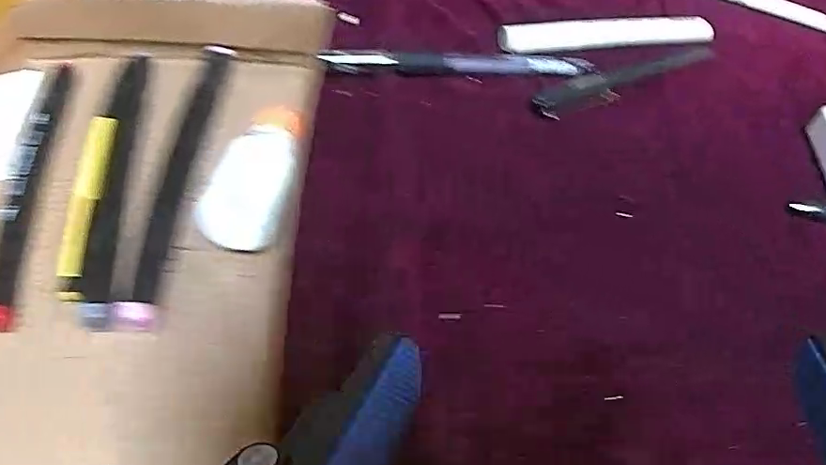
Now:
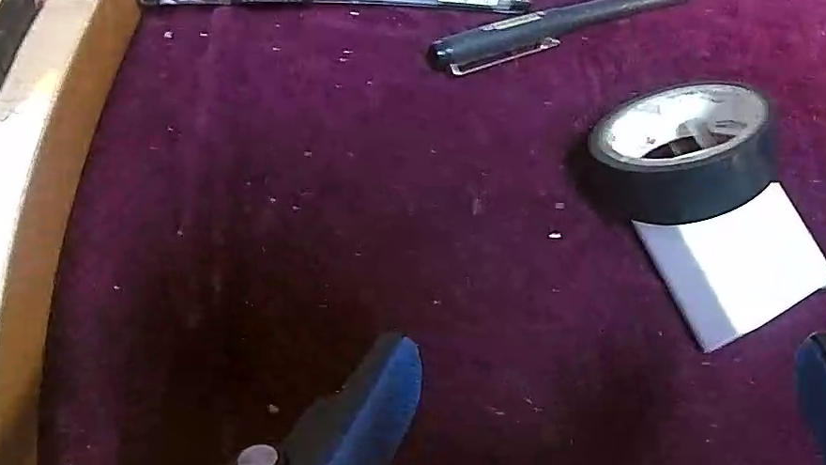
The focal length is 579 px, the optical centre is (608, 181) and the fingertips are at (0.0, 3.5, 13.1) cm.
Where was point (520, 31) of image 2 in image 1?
[592, 87]
